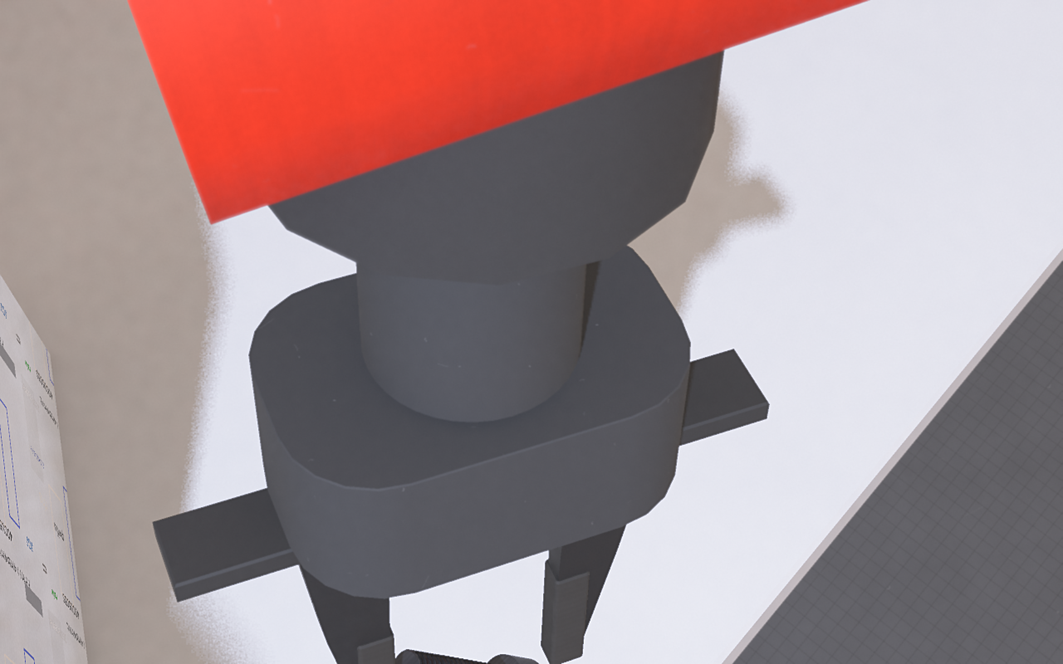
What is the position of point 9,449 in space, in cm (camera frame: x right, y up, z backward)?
(-15.2, -3.4, -53.7)

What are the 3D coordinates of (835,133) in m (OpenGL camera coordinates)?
(0.110, 0.072, -0.664)

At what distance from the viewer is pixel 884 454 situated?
611 mm

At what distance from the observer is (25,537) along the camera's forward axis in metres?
0.534

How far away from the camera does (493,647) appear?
0.586 metres

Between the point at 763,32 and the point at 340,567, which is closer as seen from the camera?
the point at 763,32

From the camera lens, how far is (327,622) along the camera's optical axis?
0.400 meters

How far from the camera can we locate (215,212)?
0.251 m

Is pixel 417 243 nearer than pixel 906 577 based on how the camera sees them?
Yes

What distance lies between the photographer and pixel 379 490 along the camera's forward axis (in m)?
0.335

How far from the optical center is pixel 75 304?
640 mm

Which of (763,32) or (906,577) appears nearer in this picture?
(763,32)

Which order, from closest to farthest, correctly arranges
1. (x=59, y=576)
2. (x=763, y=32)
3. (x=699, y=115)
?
(x=763, y=32) < (x=699, y=115) < (x=59, y=576)

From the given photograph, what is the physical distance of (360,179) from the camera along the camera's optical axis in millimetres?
274

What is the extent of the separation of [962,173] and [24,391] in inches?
13.01

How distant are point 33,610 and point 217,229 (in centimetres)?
17.4

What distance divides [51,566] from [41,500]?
0.021 m

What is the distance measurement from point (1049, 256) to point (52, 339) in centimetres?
34.6

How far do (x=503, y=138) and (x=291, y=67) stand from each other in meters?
0.046

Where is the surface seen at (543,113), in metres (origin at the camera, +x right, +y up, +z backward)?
(0.002, 0.031, -0.263)

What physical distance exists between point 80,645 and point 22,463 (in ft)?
0.218

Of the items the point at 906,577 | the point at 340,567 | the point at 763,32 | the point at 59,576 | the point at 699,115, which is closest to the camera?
the point at 763,32

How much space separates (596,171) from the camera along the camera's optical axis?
27.6 cm
